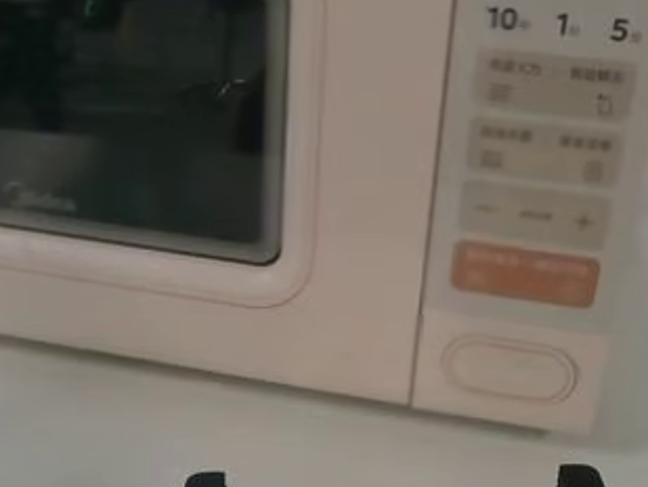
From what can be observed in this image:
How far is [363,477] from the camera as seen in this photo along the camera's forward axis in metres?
0.35

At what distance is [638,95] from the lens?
0.966ft

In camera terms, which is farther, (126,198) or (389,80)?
(126,198)

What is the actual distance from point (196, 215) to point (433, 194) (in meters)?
0.11

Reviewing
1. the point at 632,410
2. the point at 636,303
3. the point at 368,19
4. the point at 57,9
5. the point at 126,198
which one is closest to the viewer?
the point at 368,19

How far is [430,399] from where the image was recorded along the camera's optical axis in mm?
367

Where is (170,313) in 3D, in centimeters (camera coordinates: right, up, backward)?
(-6.9, -3.2, -38.1)

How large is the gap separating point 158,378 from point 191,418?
0.118 ft

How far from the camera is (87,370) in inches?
16.02

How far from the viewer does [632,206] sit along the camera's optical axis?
0.31 m

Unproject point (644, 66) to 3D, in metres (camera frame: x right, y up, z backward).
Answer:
(0.115, 0.064, -0.290)

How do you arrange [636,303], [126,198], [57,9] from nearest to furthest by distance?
[57,9] < [126,198] < [636,303]

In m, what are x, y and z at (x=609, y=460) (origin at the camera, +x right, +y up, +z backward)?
(0.128, -0.097, -0.369)

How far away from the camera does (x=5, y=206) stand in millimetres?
385

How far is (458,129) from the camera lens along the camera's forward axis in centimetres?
31.4

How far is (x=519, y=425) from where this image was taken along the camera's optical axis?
1.189 ft

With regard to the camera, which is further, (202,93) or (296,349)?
(296,349)

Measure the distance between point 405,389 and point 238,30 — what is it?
0.556 ft

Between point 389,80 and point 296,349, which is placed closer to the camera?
point 389,80

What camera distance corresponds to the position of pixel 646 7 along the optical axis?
28.2 cm

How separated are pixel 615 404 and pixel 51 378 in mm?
275

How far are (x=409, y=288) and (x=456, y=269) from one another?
0.071 feet

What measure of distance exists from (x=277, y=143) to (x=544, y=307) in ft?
0.42
